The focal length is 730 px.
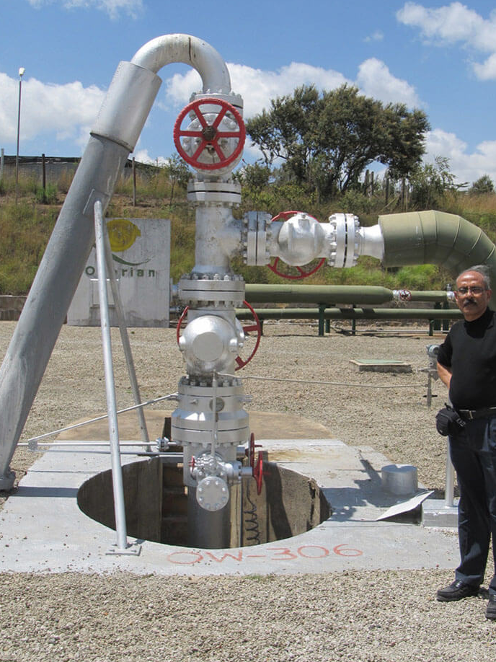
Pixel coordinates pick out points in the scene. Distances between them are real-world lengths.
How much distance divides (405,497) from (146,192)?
2229 centimetres

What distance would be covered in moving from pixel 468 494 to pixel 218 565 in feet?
4.27

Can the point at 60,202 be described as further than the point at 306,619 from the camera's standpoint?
Yes

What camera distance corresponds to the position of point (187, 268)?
20.1 m

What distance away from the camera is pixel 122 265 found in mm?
15226

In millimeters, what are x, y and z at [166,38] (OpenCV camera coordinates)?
(-524, -1873, 4675)

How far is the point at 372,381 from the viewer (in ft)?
34.4

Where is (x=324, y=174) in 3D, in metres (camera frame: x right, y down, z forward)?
(2.97, -6.12, 28.47)

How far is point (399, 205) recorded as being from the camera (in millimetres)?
27210

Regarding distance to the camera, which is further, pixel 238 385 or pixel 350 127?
pixel 350 127

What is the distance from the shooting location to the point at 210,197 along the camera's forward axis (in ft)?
15.2

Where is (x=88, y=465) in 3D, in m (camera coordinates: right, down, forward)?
(-1.18, 1.00, 5.46)

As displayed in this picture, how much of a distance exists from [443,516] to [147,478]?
2387 mm

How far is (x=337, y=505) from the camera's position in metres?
4.81

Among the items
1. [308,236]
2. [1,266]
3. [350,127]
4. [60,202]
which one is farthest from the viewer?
[350,127]

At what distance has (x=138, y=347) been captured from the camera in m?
13.0

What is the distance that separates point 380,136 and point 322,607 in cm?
2775

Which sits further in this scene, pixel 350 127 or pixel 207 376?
pixel 350 127

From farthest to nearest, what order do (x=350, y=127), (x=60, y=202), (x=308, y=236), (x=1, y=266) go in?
(x=350, y=127) → (x=60, y=202) → (x=1, y=266) → (x=308, y=236)

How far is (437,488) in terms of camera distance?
559 centimetres

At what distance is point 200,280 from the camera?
464 centimetres

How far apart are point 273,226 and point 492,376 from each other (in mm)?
1818

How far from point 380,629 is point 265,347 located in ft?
34.4
